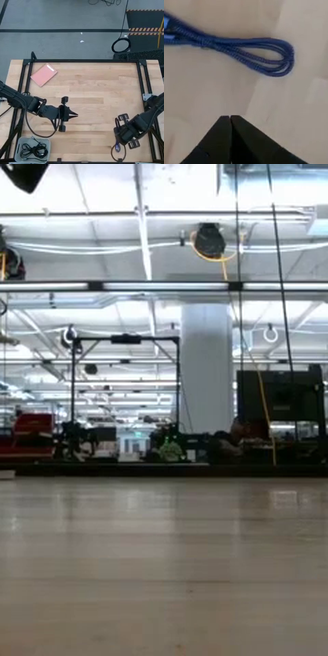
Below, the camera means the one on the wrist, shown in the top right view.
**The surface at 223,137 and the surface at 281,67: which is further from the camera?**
surface at 281,67

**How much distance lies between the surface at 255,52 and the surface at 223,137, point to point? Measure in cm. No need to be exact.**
15

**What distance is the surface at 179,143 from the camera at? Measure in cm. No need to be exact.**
24

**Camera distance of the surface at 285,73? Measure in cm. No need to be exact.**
22

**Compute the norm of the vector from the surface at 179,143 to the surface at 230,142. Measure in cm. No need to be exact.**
18

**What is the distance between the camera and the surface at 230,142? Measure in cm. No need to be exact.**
8

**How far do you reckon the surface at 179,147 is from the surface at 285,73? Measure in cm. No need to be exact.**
13

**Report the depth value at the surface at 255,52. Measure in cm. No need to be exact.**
22

